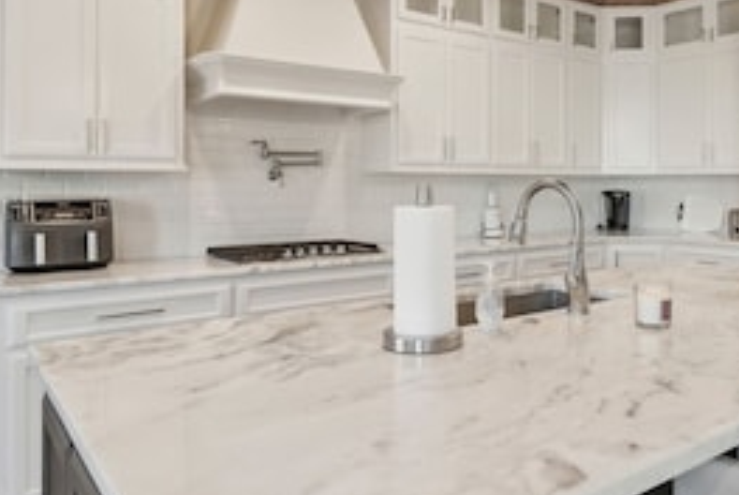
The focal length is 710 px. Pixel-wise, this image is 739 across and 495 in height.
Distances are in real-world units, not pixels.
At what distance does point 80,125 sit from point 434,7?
1.94m

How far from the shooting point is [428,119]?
394cm

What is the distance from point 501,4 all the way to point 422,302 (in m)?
3.23

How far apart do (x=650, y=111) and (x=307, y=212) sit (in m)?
2.42

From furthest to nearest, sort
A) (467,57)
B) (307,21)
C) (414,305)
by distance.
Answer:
1. (467,57)
2. (307,21)
3. (414,305)

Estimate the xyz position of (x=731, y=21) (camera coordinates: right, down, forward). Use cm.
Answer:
(231, -144, 406)

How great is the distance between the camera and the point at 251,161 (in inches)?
150

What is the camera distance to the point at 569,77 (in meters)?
4.49

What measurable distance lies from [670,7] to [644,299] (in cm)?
358

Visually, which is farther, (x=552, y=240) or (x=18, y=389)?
(x=552, y=240)

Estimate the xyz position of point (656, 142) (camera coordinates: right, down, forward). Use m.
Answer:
(1.97, -0.73, 4.52)

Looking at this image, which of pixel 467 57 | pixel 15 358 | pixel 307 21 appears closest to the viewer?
pixel 15 358

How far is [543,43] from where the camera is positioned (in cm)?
435

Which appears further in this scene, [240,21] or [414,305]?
[240,21]

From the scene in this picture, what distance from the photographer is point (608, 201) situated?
506 cm

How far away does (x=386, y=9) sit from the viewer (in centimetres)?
379

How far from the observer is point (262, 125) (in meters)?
3.84

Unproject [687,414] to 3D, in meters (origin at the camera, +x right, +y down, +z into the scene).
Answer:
(0.48, 0.25, 1.03)

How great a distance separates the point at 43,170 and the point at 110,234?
366 millimetres

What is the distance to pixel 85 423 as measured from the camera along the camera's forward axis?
1.15m

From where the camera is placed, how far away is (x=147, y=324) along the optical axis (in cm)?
298

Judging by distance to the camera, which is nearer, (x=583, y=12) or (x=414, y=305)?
(x=414, y=305)

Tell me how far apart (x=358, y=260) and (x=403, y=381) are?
2122 mm
